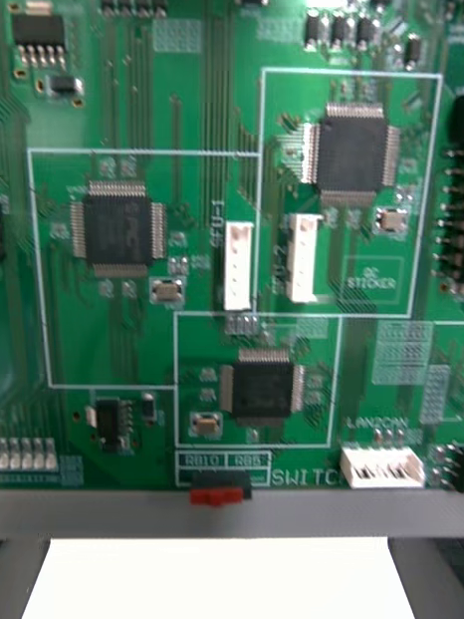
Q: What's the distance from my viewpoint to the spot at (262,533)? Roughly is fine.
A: 7cm
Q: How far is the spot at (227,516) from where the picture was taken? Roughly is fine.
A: 7cm
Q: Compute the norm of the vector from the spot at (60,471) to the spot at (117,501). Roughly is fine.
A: 1cm
